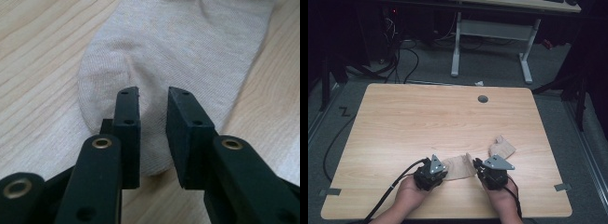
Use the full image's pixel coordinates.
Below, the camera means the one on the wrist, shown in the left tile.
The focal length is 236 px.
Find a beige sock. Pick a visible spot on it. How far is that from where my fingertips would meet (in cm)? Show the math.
Where the fingertips would meet: pixel (150, 109), depth ≈ 11.4 cm
Beige sock: pixel (182, 33), depth ≈ 12.7 cm
Forward = object depth - fingertip depth = 12.7 - 11.4 = 1.3 cm
Right of the fingertips ≈ 1.9 cm
Down from the fingertips ≈ -4.0 cm
Total distance = sqrt(forward^2 + right^2 + down^2) = sqrt(1.3^2 + 1.9^2 + (-4.0)^2) = 4.6 cm
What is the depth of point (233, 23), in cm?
12.7
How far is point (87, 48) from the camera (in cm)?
13.1
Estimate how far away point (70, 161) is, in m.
0.110
